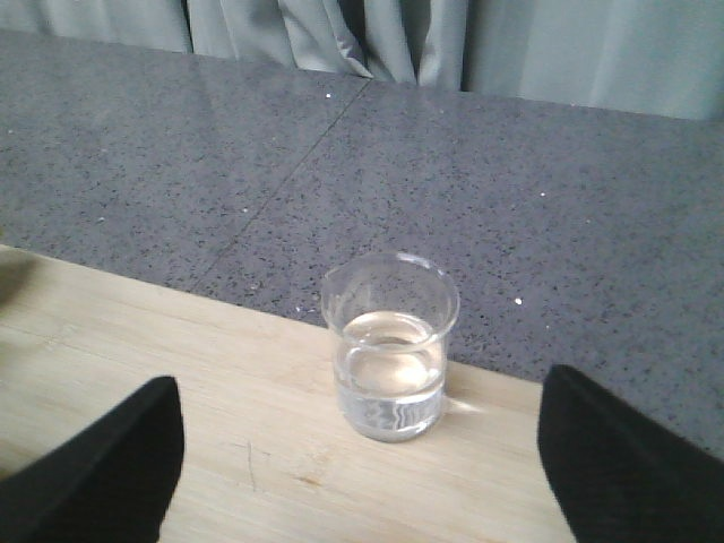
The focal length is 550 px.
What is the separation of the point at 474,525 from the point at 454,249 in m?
0.175

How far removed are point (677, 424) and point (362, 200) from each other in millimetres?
224

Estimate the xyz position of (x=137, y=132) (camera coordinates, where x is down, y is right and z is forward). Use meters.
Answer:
(-0.104, -0.187, 0.457)

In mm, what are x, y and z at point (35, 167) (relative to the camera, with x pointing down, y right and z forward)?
(-68, -246, 417)

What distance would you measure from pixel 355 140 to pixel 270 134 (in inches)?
2.77

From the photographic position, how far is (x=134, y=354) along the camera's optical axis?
0.838ft

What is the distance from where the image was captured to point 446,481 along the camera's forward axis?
8.11 inches

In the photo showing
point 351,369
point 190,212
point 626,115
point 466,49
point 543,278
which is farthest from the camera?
point 466,49

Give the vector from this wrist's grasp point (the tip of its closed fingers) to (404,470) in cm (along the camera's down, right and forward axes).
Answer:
(4.7, 1.4, 9.3)

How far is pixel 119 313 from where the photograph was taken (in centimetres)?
27.5

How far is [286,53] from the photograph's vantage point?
1.833 ft

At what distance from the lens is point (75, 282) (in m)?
0.293

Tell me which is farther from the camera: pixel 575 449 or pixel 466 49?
pixel 466 49

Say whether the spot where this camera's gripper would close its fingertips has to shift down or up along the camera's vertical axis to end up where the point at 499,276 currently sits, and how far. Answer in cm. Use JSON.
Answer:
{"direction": "up", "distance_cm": 2.2}

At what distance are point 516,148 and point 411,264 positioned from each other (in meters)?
0.256

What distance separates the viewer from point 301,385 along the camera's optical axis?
24.0 centimetres

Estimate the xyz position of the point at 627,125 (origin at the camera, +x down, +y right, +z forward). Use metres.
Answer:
(-0.110, 0.213, 0.455)

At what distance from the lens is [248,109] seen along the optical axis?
48.7 cm

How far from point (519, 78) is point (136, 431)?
1.644ft

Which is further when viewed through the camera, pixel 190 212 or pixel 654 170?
pixel 654 170

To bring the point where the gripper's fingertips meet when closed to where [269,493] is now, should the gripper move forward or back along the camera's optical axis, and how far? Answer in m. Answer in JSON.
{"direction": "forward", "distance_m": 0.086}

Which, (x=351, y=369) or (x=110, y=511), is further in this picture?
(x=351, y=369)

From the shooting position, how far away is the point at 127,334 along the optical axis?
26.5 centimetres

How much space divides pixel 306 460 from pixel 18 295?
0.181m

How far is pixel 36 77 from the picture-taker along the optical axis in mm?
544

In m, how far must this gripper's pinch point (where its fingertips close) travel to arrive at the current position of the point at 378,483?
0.102

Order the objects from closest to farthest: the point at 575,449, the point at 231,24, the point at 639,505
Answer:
the point at 639,505
the point at 575,449
the point at 231,24
